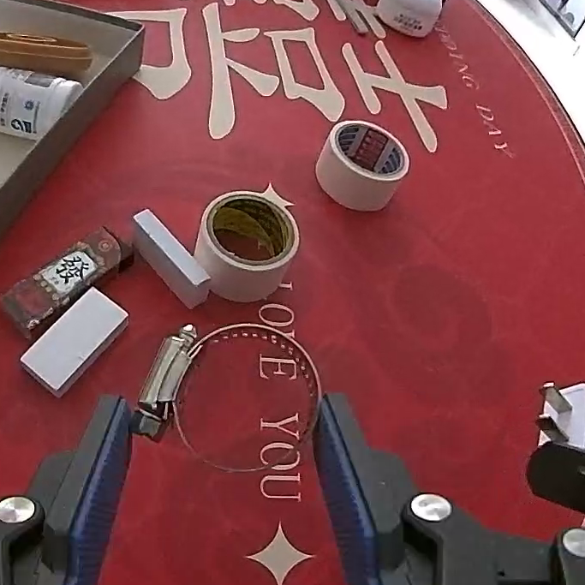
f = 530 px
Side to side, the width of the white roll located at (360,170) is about five centimetres.
